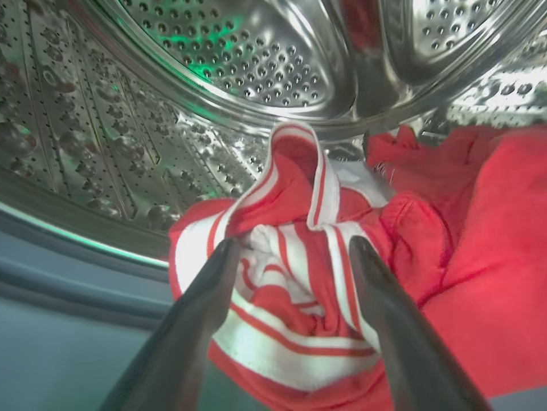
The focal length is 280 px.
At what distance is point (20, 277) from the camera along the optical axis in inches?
4.92

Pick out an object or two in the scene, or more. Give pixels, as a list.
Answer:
- clothes (527, 257)

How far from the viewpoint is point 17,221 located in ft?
0.460

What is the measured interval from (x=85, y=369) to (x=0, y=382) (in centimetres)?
2.7

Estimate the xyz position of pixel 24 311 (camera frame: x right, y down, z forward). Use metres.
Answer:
(-0.105, 0.045, 0.118)

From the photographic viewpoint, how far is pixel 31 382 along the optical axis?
105mm

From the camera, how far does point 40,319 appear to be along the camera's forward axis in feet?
0.391

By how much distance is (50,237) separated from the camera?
0.477ft

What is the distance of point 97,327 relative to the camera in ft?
0.422

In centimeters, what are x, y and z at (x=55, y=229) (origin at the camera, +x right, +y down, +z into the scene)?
(-11.3, 1.2, 14.9)

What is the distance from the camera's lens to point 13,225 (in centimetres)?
13.7

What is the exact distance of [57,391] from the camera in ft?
0.351

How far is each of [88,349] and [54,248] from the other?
55 mm
